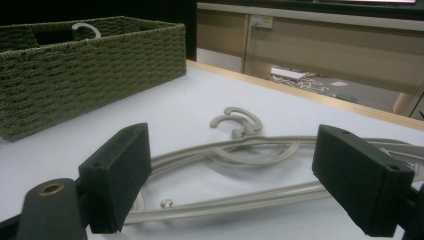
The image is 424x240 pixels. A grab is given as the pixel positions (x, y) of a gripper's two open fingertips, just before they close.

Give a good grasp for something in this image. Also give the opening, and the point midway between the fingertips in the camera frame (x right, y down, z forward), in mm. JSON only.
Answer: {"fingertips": [[227, 191], [238, 224]], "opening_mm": 41, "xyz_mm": [22, 91, 228]}

